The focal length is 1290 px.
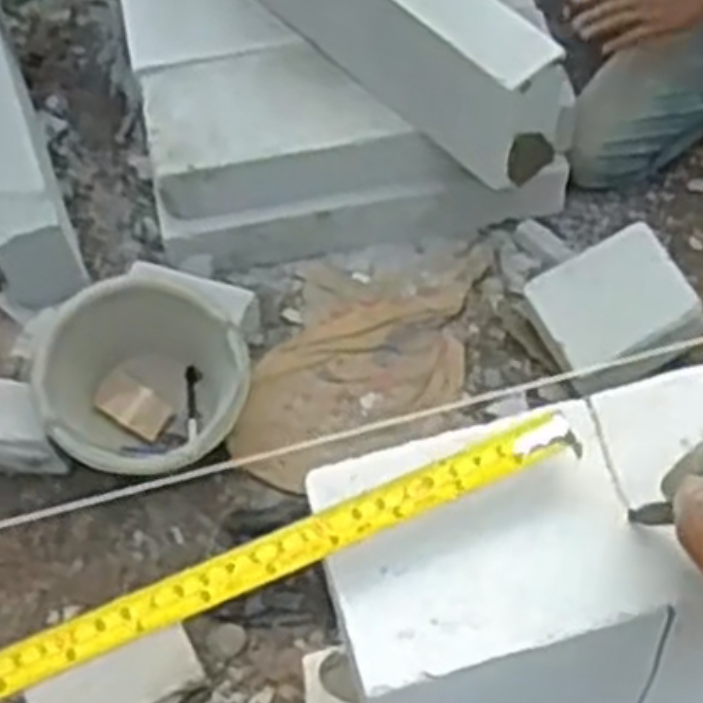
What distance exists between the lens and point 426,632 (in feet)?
1.56

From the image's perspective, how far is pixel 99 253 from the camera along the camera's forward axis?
6.603 ft

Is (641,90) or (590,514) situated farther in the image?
(641,90)

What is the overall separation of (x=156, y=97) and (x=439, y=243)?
0.46 metres

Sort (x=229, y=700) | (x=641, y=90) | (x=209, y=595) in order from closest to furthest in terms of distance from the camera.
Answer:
(x=209, y=595), (x=229, y=700), (x=641, y=90)

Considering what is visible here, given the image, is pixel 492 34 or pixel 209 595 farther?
pixel 492 34

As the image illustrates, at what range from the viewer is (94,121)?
2.15m

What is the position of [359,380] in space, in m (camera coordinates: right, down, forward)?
(0.013, 0.042, 1.855)

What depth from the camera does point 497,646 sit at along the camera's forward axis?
47.0 centimetres

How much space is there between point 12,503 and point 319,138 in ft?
2.14

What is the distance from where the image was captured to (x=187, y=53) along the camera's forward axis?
6.532 feet

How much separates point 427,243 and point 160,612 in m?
1.53

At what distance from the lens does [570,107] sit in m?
2.01

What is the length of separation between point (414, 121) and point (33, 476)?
28.24 inches

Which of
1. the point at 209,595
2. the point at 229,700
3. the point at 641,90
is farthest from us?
the point at 641,90

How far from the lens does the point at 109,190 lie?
2077mm

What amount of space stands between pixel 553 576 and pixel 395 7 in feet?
4.45

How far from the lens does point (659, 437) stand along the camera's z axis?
516 millimetres

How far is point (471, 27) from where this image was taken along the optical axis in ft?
5.51

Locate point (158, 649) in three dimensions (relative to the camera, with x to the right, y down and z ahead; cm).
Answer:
(-23.3, 36.2, 156.3)

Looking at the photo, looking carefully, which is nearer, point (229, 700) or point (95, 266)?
point (229, 700)

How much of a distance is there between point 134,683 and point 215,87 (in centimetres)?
86.6

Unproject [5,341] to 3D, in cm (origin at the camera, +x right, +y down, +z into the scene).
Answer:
(-50.5, -1.2, 195.7)
